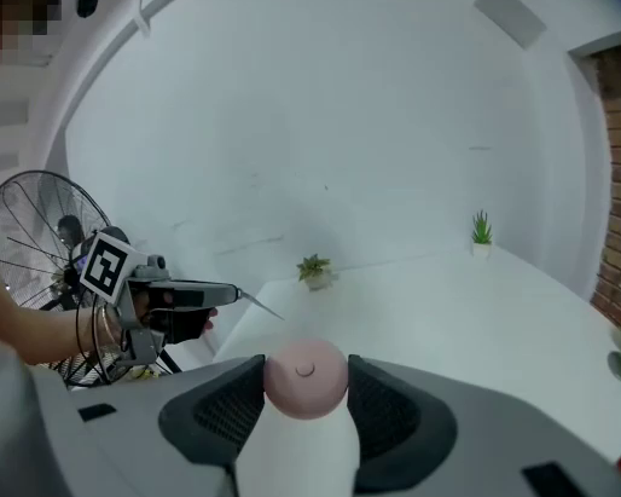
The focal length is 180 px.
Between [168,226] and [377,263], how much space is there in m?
0.76

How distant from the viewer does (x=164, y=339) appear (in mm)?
180

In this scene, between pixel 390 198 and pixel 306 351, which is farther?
pixel 390 198

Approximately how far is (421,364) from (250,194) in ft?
1.86

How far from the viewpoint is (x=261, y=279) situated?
61.1 cm

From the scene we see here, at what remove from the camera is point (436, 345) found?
0.23m

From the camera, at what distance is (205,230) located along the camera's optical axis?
1.918 ft

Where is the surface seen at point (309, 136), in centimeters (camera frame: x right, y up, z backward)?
(-0.1, 30.2, -45.8)

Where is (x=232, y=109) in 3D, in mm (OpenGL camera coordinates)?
(-226, 416, -457)

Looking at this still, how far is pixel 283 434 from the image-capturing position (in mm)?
158

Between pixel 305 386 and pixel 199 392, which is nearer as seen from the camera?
pixel 199 392

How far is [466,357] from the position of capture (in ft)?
0.61

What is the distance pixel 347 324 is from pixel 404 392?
29.2 cm

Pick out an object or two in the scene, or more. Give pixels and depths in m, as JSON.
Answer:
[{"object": "tape measure", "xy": [306, 380], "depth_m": 0.096}]

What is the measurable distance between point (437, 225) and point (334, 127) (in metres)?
0.40

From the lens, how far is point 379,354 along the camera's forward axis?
0.804 feet

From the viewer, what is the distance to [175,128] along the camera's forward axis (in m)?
0.49

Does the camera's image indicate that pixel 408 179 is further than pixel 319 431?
Yes
